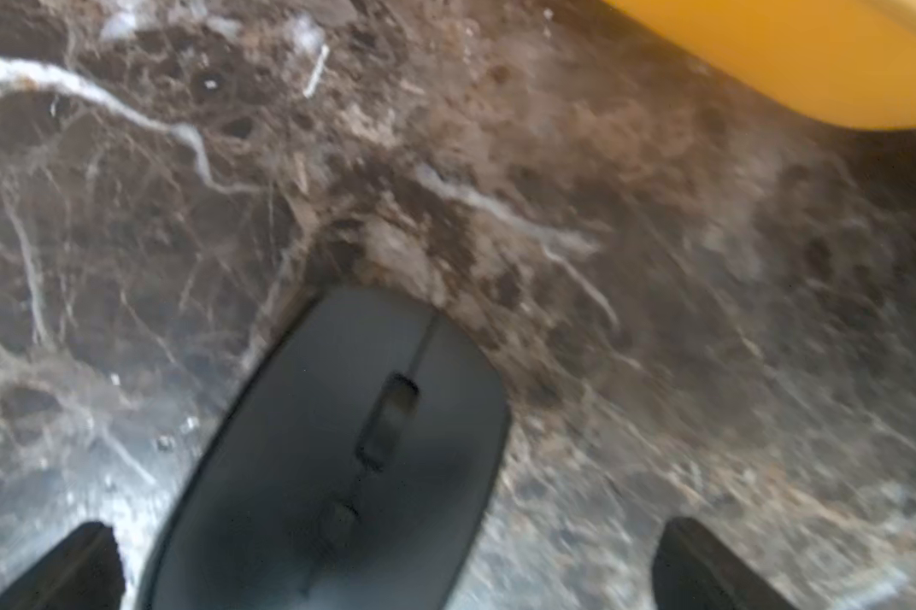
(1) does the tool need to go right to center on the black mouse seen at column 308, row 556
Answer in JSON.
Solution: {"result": false}
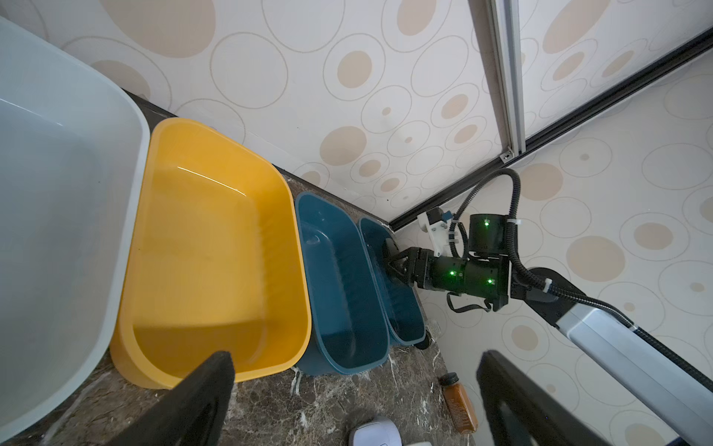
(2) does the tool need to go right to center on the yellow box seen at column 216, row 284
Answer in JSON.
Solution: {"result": false}
